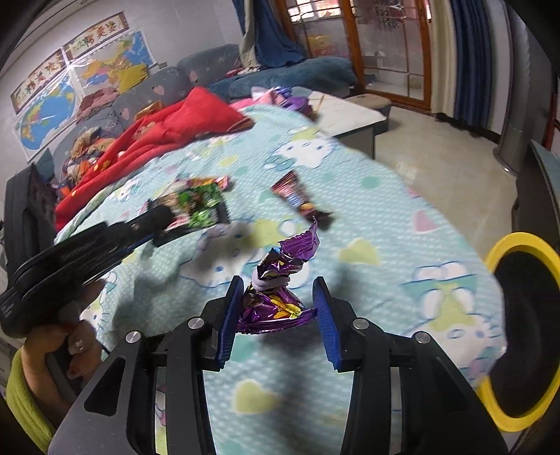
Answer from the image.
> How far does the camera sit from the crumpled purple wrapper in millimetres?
122
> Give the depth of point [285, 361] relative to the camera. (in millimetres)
122
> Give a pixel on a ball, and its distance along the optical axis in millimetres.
Can't see any ball.
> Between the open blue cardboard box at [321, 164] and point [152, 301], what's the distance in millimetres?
No open blue cardboard box in this image.
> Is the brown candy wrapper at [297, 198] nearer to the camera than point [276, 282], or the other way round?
point [276, 282]
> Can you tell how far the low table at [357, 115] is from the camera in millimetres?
642
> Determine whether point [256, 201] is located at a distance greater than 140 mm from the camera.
Yes.
